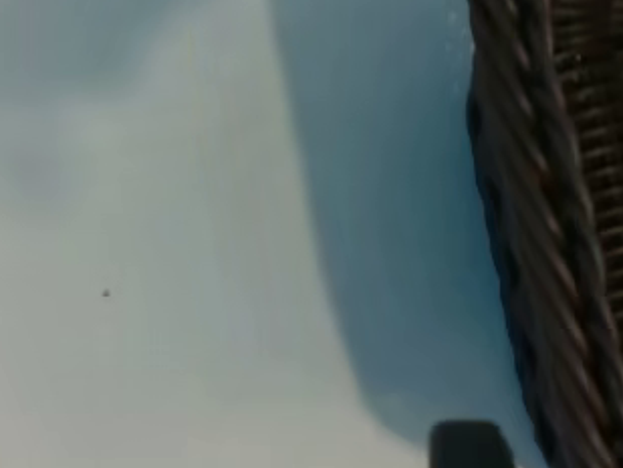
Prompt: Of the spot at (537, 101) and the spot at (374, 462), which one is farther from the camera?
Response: the spot at (374, 462)

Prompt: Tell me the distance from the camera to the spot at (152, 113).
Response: around 244 mm

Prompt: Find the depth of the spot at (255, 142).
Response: around 249 mm

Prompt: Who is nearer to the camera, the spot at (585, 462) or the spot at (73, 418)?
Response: the spot at (585, 462)

